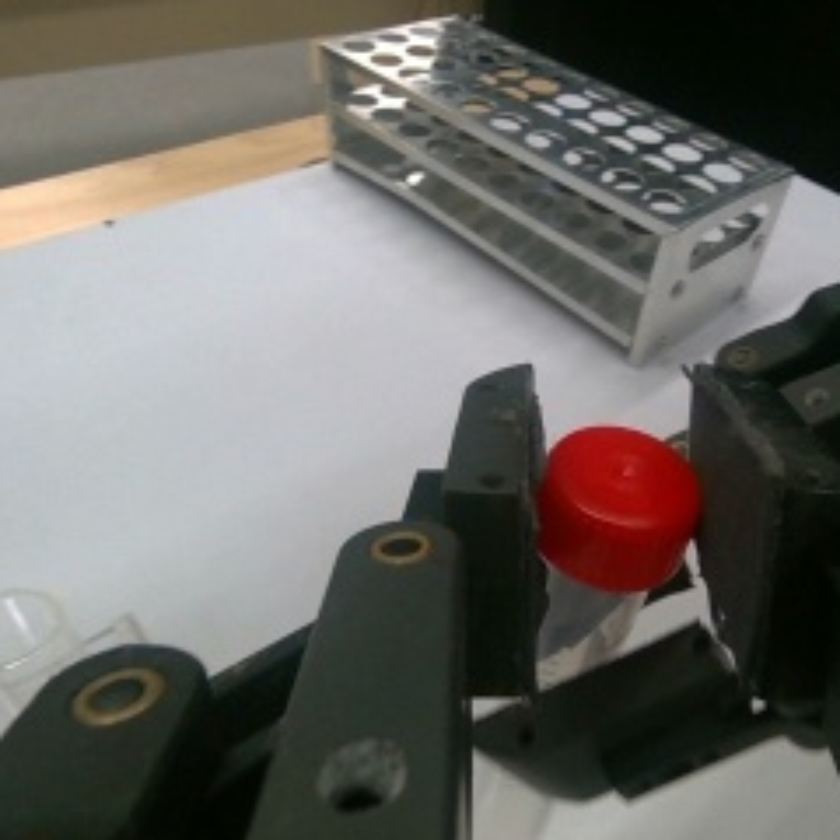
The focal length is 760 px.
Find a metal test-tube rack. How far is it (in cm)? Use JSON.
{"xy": [610, 201], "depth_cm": 32.4}
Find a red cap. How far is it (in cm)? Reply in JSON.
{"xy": [621, 488], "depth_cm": 9.9}
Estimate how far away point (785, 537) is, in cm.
7.7
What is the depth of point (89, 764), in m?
0.05
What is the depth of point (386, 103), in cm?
41.8
